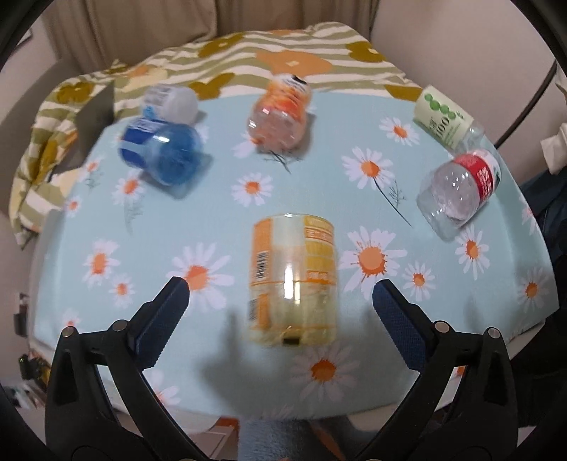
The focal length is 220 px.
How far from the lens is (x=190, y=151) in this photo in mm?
208

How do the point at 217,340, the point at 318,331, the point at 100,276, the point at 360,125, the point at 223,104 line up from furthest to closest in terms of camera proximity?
1. the point at 223,104
2. the point at 360,125
3. the point at 100,276
4. the point at 217,340
5. the point at 318,331

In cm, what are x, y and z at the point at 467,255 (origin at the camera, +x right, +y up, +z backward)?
(20.4, -4.3, -17.3)

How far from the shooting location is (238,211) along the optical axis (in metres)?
0.205

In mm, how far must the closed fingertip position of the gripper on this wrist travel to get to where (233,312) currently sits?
67

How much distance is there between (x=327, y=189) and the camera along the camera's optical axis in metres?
0.213

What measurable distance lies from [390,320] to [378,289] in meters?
0.020

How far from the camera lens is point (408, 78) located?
0.797 m

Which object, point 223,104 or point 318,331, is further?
point 223,104

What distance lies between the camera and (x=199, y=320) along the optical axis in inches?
6.28

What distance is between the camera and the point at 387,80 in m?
0.554

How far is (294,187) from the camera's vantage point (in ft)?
0.708

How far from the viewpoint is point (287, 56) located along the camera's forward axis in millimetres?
721

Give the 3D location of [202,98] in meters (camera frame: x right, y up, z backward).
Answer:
(-0.253, 0.375, -0.586)

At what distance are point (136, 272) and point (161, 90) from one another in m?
0.229

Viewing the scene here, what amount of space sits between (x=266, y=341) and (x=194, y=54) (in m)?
1.253

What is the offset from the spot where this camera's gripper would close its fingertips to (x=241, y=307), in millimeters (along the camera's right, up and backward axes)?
(-33, -39, -34)

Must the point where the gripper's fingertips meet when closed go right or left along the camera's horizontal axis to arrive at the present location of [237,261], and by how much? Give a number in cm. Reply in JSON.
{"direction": "left", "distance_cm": 3.8}

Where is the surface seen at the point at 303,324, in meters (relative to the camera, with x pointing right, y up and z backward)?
(0.012, -0.058, -0.108)

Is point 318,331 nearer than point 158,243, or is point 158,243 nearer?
point 318,331

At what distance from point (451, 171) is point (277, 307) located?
0.199m

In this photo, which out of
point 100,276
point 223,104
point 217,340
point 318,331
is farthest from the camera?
point 223,104

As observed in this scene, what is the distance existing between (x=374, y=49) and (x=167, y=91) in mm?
1003

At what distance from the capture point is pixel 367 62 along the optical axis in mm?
686

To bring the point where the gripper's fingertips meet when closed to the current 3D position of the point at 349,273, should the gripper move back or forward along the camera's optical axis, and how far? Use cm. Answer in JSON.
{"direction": "forward", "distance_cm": 4.4}

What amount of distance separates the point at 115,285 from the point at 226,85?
2.091 feet

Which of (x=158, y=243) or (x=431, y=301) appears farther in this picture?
(x=158, y=243)
